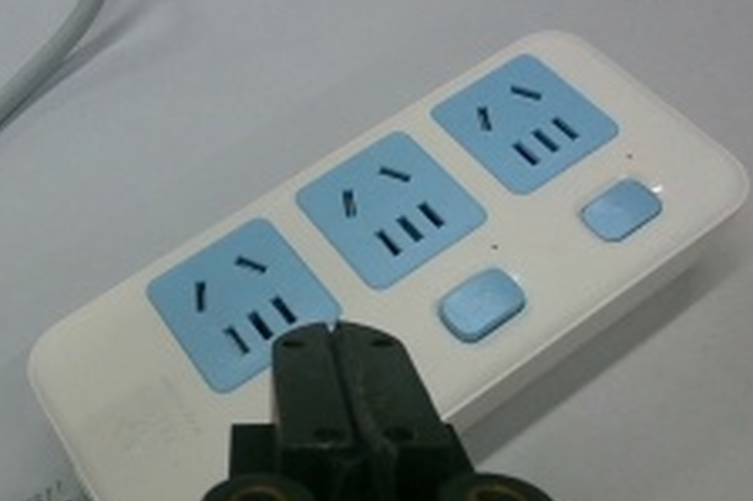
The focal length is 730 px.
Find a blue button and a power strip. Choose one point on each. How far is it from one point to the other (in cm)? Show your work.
Blue button: pixel (482, 304), depth ≈ 16.0 cm
Power strip: pixel (479, 233), depth ≈ 17.0 cm
Offset across the image ≈ 1.7 cm
Depth offset = 17.0 - 16.0 = 1.0 cm
Straight-line distance = sqrt(offset across the image^2 + depth offset^2) = sqrt(1.7^2 + 1.0^2) = 2.0 cm
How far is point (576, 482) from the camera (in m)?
0.17
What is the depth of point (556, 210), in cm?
17.0
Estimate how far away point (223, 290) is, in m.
0.17
